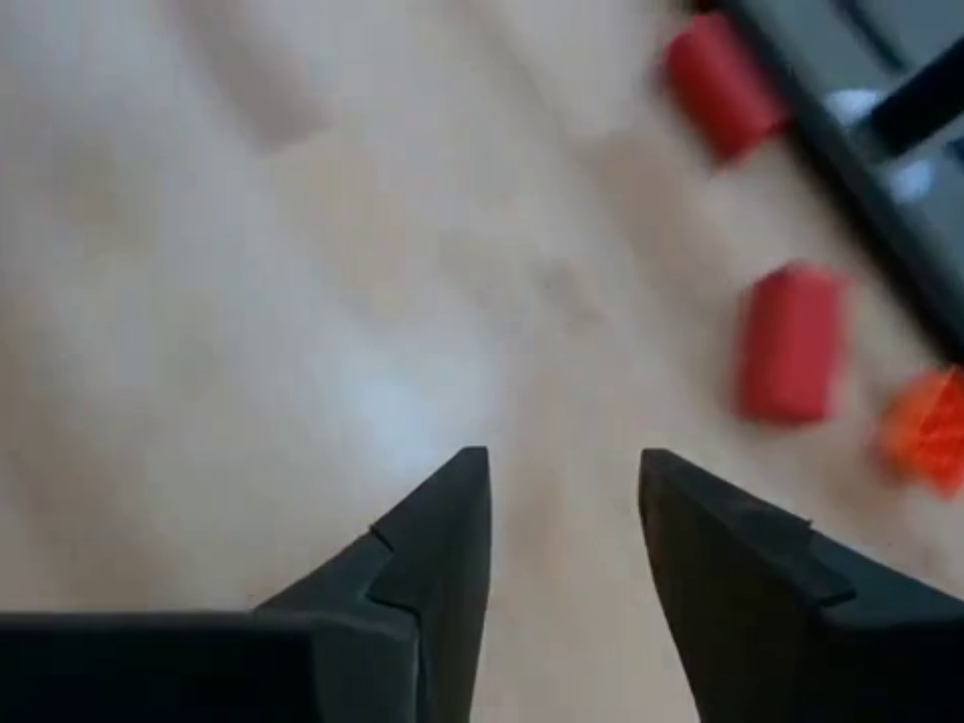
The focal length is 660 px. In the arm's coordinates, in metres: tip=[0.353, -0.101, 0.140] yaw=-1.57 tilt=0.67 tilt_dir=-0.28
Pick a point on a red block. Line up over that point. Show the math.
Red block: pixel (794, 344)
Going straight down, the gripper lands at: (458, 518)
Offset right in the image ~ 0.135 m
Offset up in the image ~ 0.071 m
Image right, in the arm's axes = (cos(yaw), sin(yaw)) = (cos(-1.57), sin(-1.57)) = (0.001, -1.000)
Image up, in the arm's axes = (-sin(yaw), cos(yaw)) = (1.000, 0.001)
Move = offset right * image right + offset up * image up = 0.135 * (0.001, -1.000) + 0.071 * (1.000, 0.001) = (0.071, -0.135) m
Target = tip + move = (0.353, -0.101) + (0.071, -0.135) = (0.424, -0.236) m
Length of the move = sqrt(0.071**2 + (-0.135)**2) = 0.153 m
Lined up before the move (within 0.02 m)? 0.153 >= 0.02, so no
